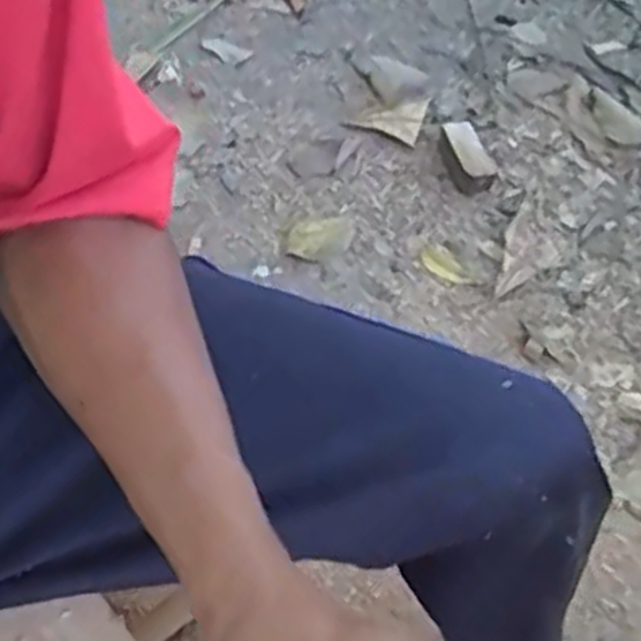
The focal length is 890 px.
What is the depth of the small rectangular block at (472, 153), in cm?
118.5
